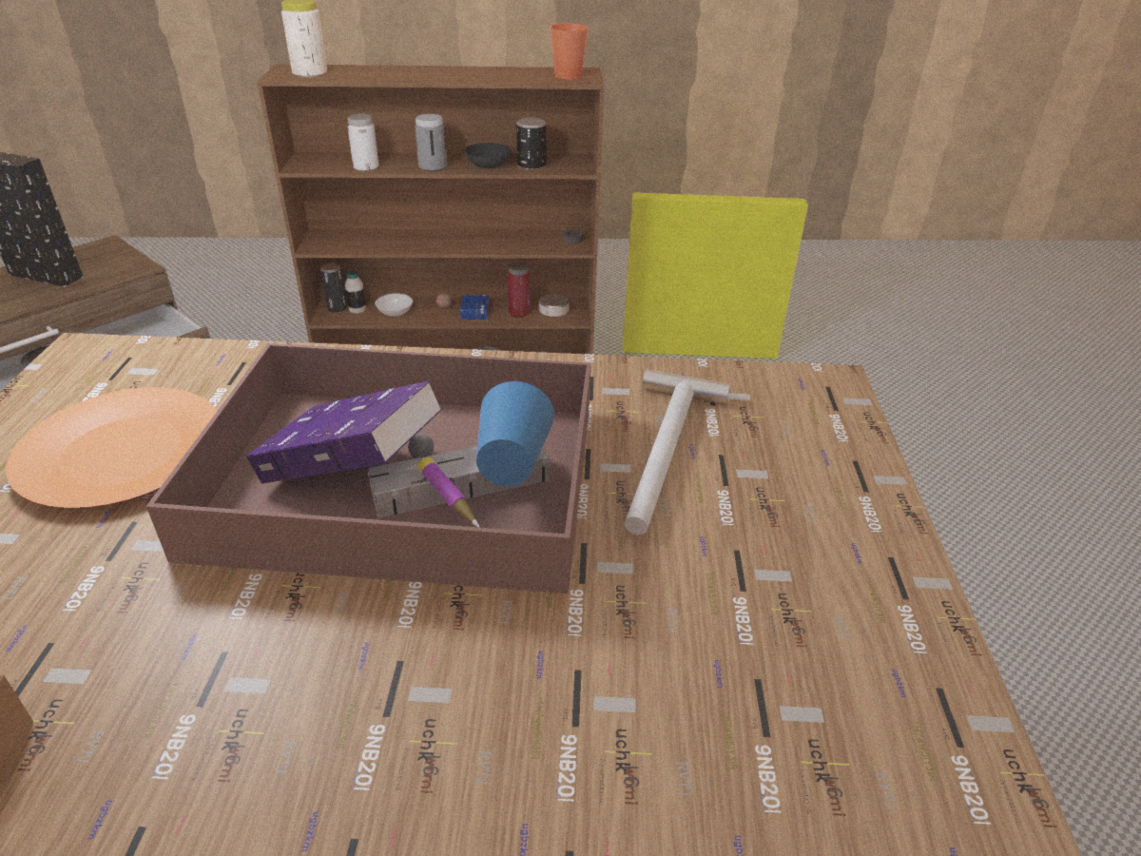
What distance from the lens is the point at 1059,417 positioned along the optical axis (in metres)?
2.363

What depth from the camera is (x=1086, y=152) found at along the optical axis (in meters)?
3.162

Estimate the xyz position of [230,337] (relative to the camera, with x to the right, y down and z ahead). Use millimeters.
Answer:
(-1097, -293, 2630)

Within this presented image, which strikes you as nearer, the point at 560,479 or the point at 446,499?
the point at 446,499

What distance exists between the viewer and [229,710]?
0.679m

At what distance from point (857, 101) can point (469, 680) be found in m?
2.945

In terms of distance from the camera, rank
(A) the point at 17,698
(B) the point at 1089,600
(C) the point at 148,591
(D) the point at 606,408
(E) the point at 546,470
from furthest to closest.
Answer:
(B) the point at 1089,600 → (D) the point at 606,408 → (E) the point at 546,470 → (C) the point at 148,591 → (A) the point at 17,698

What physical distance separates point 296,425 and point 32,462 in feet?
0.974

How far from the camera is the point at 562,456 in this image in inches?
37.57

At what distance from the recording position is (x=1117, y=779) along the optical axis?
1463 millimetres

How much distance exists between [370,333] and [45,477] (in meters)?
1.604

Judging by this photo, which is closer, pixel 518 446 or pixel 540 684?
pixel 540 684

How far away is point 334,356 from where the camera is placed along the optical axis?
100.4cm

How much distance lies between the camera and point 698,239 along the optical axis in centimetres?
235.7

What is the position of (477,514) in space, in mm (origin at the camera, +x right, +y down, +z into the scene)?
(-99, 92, 872)

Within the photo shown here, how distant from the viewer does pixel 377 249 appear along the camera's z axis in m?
2.160

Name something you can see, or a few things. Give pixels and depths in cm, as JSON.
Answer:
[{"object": "plate", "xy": [107, 447], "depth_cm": 94.9}, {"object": "cup", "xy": [512, 432], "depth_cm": 80.7}]

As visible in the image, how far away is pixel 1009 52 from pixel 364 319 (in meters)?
2.480
